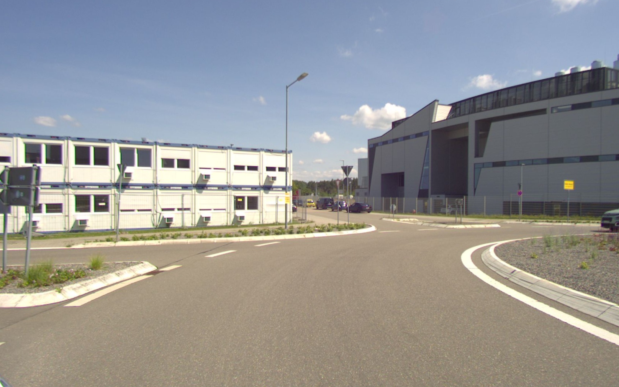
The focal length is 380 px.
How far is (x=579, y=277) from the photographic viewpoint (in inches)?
243

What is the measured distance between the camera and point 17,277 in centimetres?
678

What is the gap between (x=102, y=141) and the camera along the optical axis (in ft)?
77.0

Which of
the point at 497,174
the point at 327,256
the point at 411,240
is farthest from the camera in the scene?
the point at 497,174

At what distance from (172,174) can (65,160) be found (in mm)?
6073

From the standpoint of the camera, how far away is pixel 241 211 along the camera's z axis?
27532 millimetres

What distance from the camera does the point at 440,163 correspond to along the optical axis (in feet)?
213

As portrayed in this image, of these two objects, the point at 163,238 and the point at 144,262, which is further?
the point at 163,238

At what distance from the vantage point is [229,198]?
2709cm

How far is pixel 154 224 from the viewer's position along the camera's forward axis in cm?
2475

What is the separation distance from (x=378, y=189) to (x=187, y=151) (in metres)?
57.5

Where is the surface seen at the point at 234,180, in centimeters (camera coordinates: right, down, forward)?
(-537, -89, 2725)

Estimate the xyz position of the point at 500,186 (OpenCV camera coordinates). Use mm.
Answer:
(25961, -968, 52296)

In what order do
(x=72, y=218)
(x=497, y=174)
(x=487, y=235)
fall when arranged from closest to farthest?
(x=487, y=235) < (x=72, y=218) < (x=497, y=174)

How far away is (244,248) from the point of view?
12890 millimetres

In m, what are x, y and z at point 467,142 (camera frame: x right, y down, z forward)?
(27.33, -8.53, 66.83)

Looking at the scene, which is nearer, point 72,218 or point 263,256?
point 263,256

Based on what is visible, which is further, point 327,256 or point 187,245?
point 187,245

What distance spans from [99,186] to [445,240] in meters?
20.3

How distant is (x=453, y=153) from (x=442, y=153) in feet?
6.71

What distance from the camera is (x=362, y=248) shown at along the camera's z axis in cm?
1225

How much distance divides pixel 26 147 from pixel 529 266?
82.4 feet

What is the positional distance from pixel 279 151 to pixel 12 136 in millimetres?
16253
